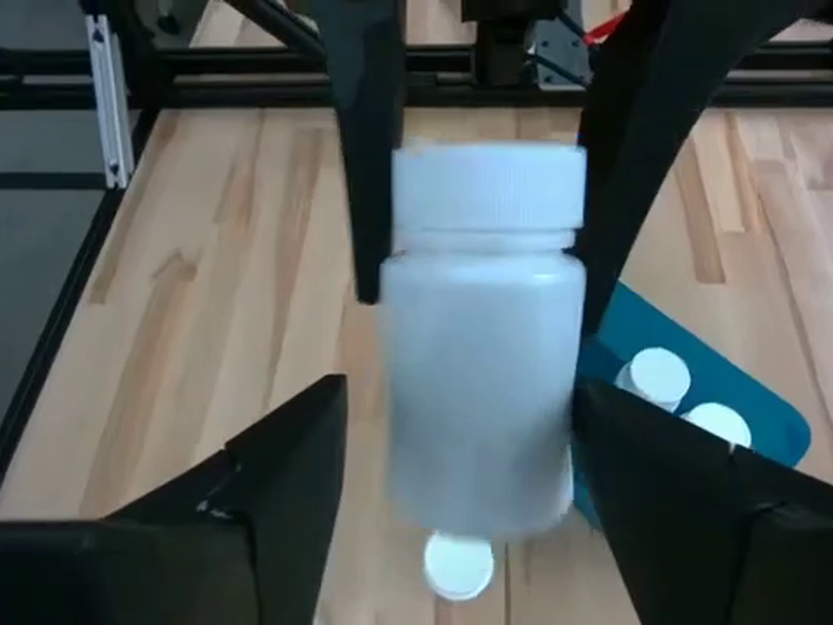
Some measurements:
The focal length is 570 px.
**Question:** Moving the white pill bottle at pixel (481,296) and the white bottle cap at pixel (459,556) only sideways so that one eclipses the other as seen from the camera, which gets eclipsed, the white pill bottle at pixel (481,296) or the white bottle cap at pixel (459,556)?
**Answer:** the white bottle cap

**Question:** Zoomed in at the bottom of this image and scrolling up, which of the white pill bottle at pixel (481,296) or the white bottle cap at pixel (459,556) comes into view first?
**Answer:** the white bottle cap

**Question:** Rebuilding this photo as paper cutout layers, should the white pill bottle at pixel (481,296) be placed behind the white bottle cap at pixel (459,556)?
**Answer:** no

